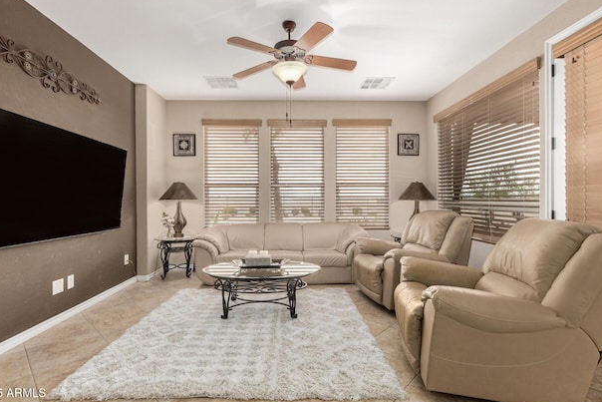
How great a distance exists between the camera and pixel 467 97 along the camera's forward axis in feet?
13.9

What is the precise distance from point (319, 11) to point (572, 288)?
8.63ft

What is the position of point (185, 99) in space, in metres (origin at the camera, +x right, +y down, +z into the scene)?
(-1.85, -1.63, 5.36)

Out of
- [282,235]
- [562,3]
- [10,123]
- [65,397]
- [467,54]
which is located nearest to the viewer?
[65,397]

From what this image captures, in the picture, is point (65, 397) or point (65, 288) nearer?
point (65, 397)

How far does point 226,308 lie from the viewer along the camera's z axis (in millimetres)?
3144

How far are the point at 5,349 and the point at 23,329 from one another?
214 millimetres

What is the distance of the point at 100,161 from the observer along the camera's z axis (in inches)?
137

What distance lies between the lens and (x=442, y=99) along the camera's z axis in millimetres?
5001

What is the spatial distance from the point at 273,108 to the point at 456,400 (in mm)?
4581

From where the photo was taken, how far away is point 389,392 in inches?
76.0

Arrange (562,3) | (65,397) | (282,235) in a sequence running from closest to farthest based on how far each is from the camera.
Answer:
1. (65,397)
2. (562,3)
3. (282,235)

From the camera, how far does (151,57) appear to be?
3.75 metres

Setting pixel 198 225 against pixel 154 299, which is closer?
pixel 154 299

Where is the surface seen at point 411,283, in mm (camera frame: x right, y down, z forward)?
(824, 619, 2545)

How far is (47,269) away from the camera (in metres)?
2.94

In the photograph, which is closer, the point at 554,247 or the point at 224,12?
the point at 554,247

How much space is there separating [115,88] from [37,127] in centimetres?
176

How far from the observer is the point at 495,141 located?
3714 mm

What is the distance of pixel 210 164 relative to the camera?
5.45 m

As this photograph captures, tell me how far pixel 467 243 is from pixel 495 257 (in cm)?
84

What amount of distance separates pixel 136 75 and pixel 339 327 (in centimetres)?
392

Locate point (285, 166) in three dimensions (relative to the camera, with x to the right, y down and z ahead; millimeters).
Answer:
(-254, -568, 5477)
